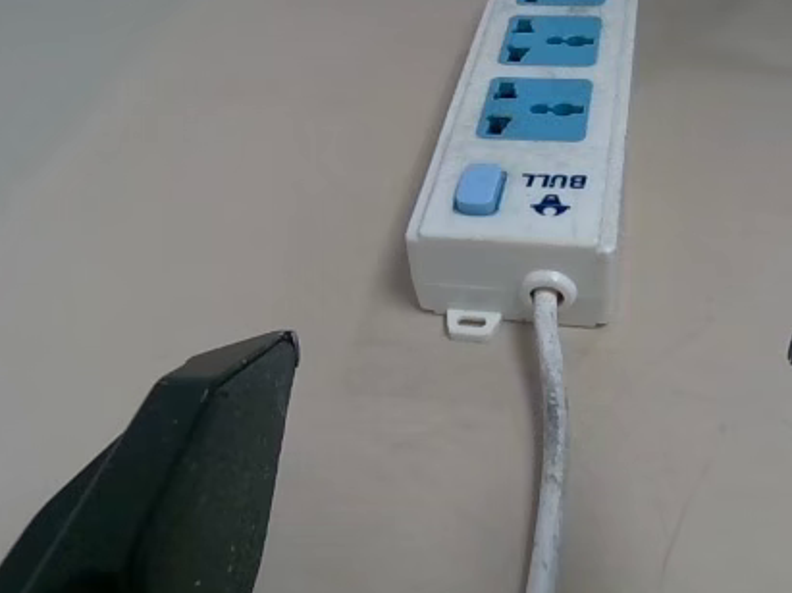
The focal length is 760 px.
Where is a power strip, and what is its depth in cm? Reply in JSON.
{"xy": [515, 216], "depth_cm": 20.2}
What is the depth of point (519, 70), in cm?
24.2
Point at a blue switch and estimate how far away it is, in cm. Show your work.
Position in the image: (480, 187)
Endpoints: (456, 184), (502, 193)
Size in pixels = √((502 − 456)² + (193 − 184)²) = 47 px
Real size ≈ 1.3 cm
Distance from the camera = focal length × real size / size in pixels = 760 × 1.3 / 47 = 21.0 cm
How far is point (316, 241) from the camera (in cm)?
24.7
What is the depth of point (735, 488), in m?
0.173
